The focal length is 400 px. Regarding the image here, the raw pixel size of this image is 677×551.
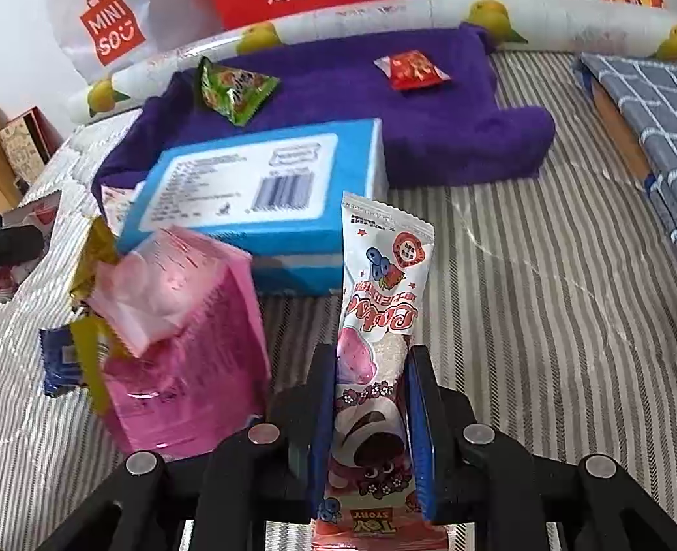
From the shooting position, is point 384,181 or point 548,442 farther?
point 384,181

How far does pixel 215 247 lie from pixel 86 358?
0.084 metres

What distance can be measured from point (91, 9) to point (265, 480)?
579 millimetres

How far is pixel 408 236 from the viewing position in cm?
12.1

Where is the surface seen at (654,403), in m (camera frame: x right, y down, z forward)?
(0.155, 0.067, 0.147)

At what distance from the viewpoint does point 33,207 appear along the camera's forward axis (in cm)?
18.7

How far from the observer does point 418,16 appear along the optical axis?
0.344m

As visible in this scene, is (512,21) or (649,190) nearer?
(649,190)

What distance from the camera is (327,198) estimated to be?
7.54 inches

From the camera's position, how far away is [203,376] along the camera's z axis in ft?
0.495

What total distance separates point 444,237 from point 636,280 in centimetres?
12.3

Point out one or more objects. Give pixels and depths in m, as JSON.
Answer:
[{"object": "pink bag", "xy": [181, 333], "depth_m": 0.155}, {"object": "blue box", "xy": [259, 189], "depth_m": 0.206}, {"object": "slim Toy Story snack bar", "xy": [374, 366], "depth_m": 0.109}]

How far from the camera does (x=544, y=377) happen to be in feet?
0.569

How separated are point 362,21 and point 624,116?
27.4 cm

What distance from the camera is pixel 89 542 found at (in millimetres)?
49

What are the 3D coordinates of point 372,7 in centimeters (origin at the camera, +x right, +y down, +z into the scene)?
(3.1, -27.8, 35.1)

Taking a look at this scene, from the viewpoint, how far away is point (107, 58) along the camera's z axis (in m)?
0.428

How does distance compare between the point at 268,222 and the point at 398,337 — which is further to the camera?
the point at 268,222
